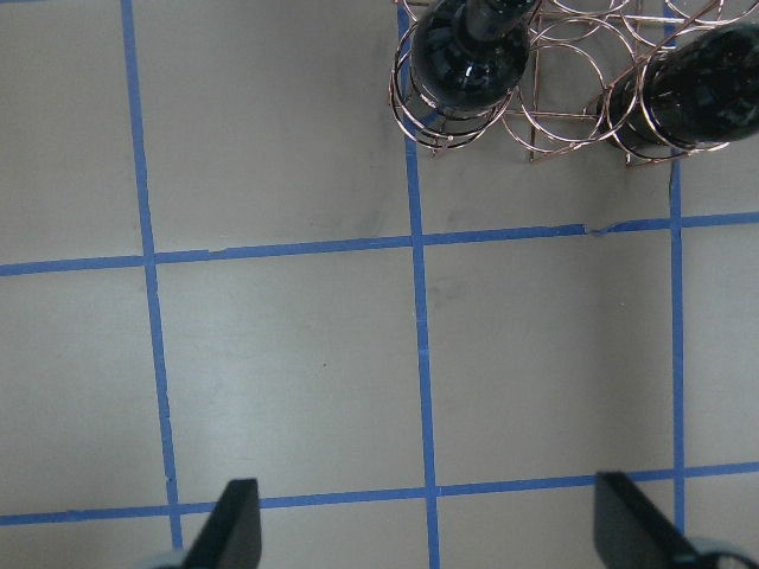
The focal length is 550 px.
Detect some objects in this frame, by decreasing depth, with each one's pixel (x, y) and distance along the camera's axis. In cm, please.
dark glass wine bottle: [705, 90]; 33.9 cm
dark glass wine bottle: [467, 56]; 31.4 cm

